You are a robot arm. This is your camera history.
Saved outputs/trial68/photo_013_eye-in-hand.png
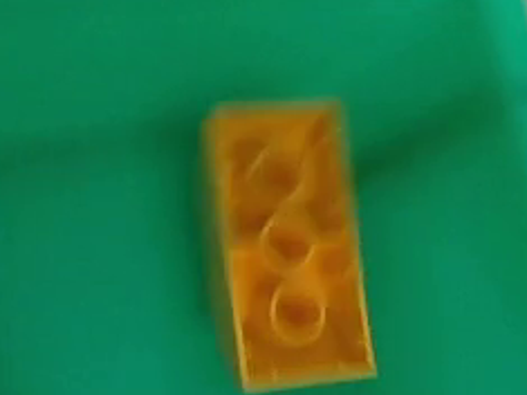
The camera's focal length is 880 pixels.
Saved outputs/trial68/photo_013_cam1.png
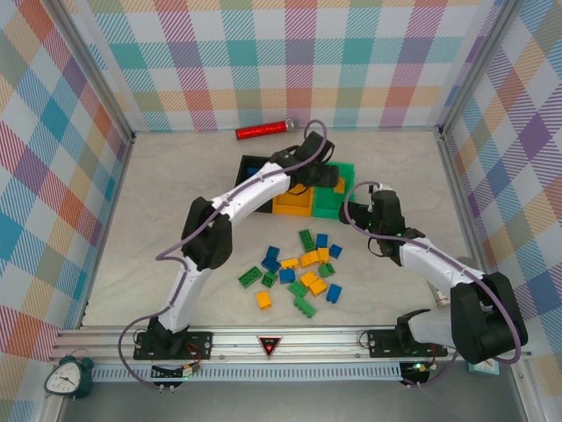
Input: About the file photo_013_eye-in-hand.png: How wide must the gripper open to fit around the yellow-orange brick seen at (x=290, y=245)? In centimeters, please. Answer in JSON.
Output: {"result_cm": 3.3}
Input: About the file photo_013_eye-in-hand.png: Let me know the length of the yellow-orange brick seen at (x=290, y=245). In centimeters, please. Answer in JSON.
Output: {"result_cm": 6.6}
